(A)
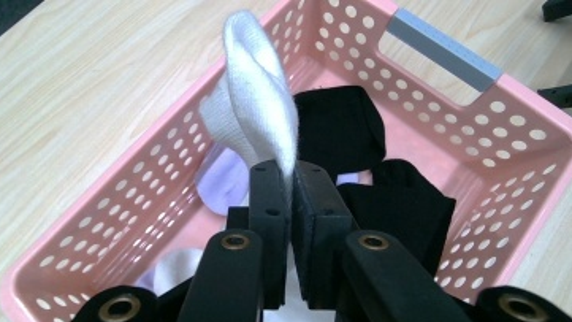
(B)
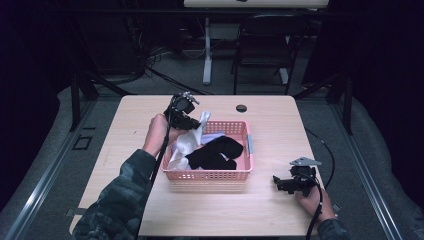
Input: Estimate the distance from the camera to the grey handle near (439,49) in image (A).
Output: 227 millimetres
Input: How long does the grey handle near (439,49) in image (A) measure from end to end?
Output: 78 millimetres
